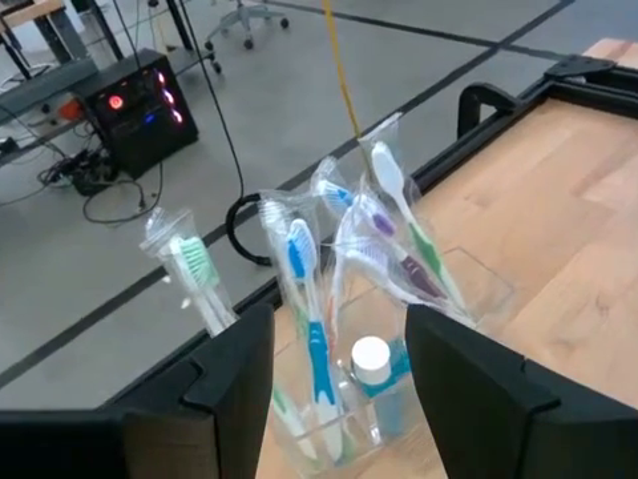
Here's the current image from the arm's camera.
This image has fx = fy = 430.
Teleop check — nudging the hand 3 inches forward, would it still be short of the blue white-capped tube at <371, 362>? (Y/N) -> Y.
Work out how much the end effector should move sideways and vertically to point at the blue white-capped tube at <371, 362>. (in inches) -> 1.3 inches to the right / 3.8 inches down.
